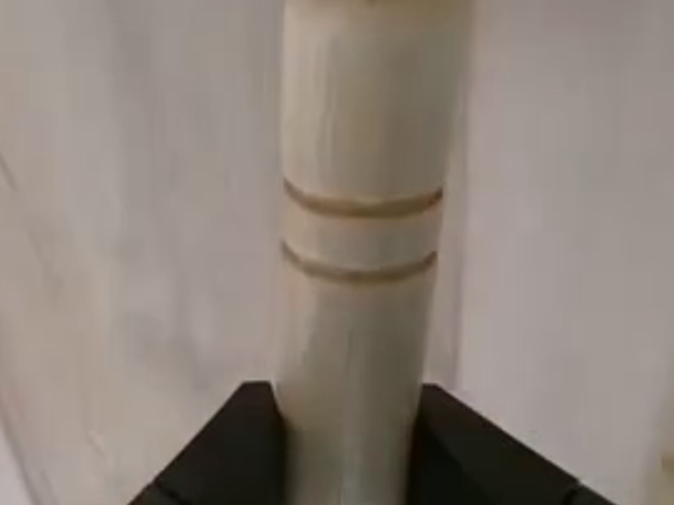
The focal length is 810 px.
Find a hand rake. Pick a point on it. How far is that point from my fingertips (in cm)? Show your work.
Where the fingertips would meet: pixel (344, 428), depth ≈ 11.0 cm
Hand rake: pixel (351, 332), depth ≈ 8.3 cm
Forward = object depth - fingertip depth = 8.3 - 11.0 = -2.7 cm
Right of the fingertips ≈ -0.2 cm
Down from the fingertips ≈ -1.5 cm
Straight-line distance = sqrt(forward^2 + right^2 + down^2) = sqrt((-2.7)^2 + (-0.2)^2 + (-1.5)^2) = 3.1 cm
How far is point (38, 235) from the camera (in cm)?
20.1
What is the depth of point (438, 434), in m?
0.087
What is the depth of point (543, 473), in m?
0.077
